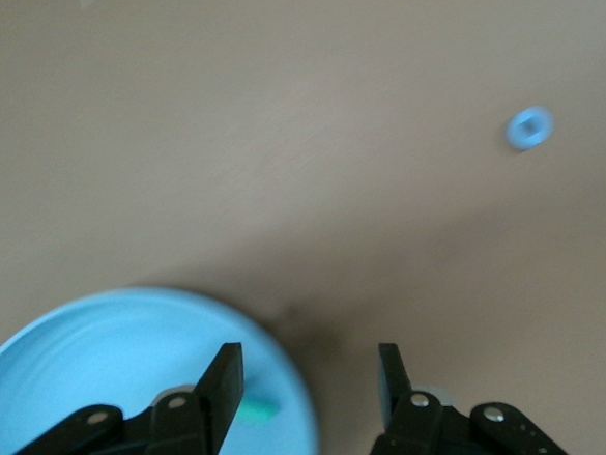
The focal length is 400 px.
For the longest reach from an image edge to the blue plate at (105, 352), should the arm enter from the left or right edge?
Right.
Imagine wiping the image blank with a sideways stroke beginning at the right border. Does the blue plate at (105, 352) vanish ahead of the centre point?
No.
